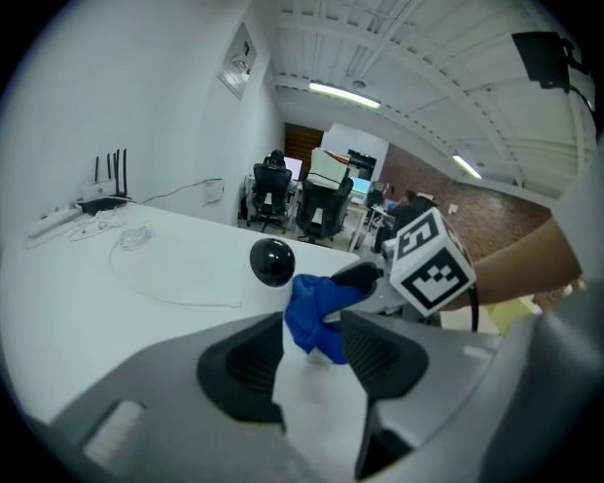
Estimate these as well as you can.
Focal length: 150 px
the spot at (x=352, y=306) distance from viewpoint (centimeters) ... 16
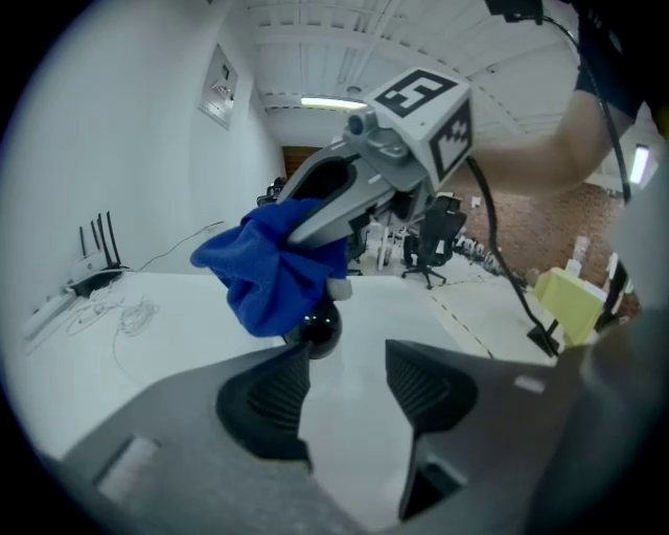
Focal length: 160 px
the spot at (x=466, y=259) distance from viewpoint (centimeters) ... 315
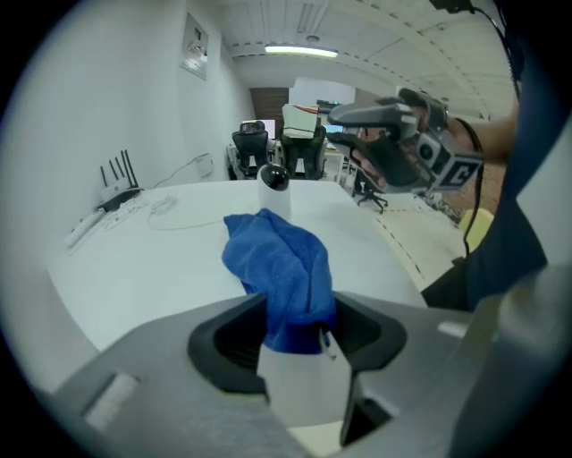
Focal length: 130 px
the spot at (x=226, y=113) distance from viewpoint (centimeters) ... 178
